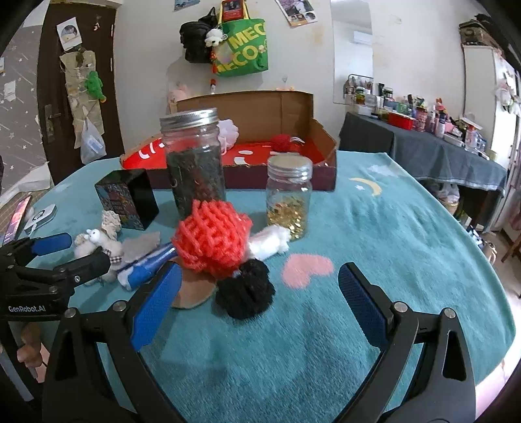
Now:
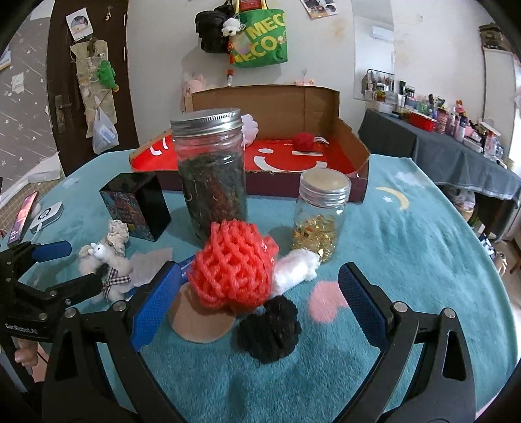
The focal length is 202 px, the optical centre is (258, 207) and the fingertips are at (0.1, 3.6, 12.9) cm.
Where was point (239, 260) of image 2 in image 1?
[215, 224]
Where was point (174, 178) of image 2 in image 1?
[162, 177]
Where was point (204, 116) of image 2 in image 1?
[187, 113]
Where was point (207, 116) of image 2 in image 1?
[190, 113]
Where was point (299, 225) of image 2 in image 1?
[272, 205]
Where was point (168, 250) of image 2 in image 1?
[156, 233]
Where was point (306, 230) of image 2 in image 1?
[276, 207]
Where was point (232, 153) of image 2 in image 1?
[210, 144]
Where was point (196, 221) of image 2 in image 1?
[181, 205]
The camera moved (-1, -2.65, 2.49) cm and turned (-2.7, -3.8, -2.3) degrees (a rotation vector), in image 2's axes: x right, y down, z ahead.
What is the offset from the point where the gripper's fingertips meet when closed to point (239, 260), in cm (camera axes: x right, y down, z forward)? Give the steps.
In image 1: (215, 224)
Lens distortion: small
With the camera's turn undone = (215, 224) rotated by (2.7, 3.8, 2.3) degrees = (228, 213)
Shift in y = 213 - 260 = -47 px
Pixels from centre = 213 - 207 = 6 px
Depth = (focal length * move down - pixels from centre * move ahead) / shift = (202 * (-2.65) - 6 * 2.49) / (-47) = (-535.3 - 14.94) / (-47) = -550.24 / (-47) = 11.7 cm
Right of the camera = (x - centre x) * depth / focal length = (239 - 258) * 11.7 / 202 = -1.1 cm
Down from the camera = (y - centre y) * depth / focal length = (260 - 207) * 11.7 / 202 = 3.1 cm
From the fingertips = (right, down, depth) - fingertips = (-1.1, 3.1, 11.7) - (0.1, 3.6, 12.9) = (-1.2, -0.5, -1.2) cm
If I closed now, would that point be between the fingertips? yes
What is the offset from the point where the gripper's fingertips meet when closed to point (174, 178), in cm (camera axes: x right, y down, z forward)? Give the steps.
In image 1: (162, 177)
Lens distortion: too large to triangulate
Estimated depth ~ 27.1 cm
Right of the camera ~ -12.2 cm
Down from the camera ~ -4.3 cm
From the fingertips = (right, down, depth) - fingertips = (-12.2, -4.3, 27.1) - (0.1, 3.6, 12.9) = (-12.3, -7.9, 14.2) cm
If I closed now, would that point be between the fingertips? no
